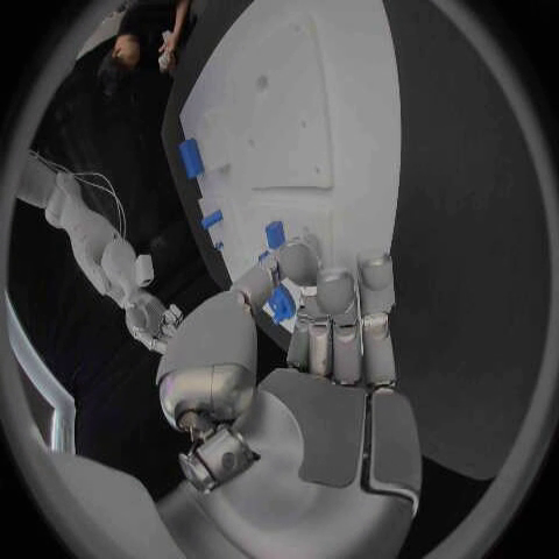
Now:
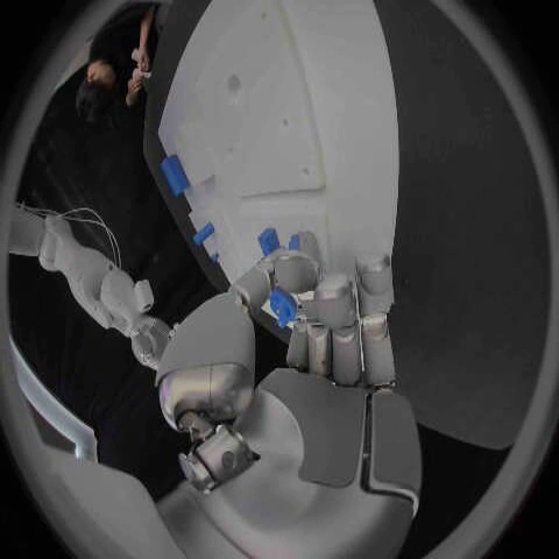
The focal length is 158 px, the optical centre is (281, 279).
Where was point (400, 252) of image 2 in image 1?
[399, 261]
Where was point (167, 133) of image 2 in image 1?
[188, 117]
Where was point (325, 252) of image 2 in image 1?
[327, 250]
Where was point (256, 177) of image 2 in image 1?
[270, 170]
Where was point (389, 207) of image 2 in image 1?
[390, 214]
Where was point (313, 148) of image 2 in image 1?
[326, 151]
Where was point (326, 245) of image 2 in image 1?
[329, 243]
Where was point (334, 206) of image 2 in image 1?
[340, 208]
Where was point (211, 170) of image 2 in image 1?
[227, 158]
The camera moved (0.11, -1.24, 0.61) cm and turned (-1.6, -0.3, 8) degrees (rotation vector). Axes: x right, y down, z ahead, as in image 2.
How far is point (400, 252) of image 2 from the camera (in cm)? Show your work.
Same point in image 1: (399, 261)
Lens distortion: too large to triangulate
Depth by eye ≈ 10.0 cm
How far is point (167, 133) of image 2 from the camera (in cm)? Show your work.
Same point in image 1: (188, 117)
Lens distortion: too large to triangulate
Depth by eye ≈ 19.7 cm
